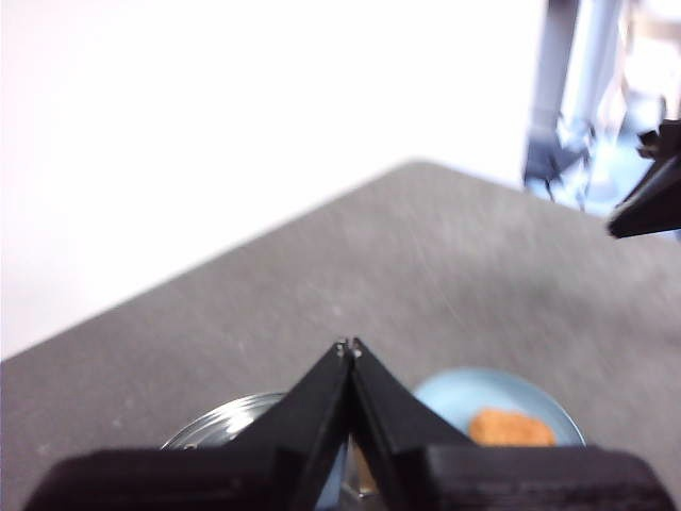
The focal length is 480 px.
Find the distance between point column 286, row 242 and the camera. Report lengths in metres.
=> approx. 0.929 m
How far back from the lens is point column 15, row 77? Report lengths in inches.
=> approx. 23.5 in
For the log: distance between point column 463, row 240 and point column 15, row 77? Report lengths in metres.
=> approx. 0.725 m
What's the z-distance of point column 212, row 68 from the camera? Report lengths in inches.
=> approx. 30.1 in
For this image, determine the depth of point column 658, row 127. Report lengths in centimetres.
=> approx. 34.4 cm
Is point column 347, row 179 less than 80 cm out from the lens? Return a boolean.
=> false
